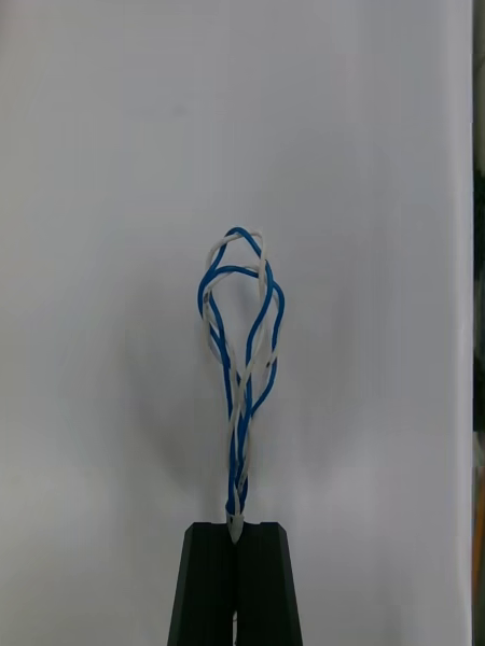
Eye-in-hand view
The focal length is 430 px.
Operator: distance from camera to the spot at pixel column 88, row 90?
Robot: 9.5 cm
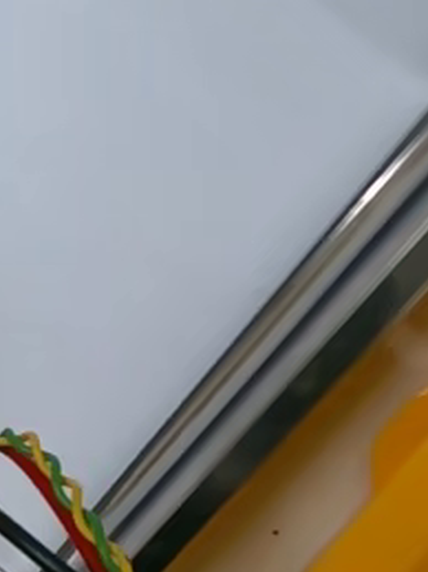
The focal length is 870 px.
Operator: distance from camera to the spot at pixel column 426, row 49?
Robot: 23.7 cm
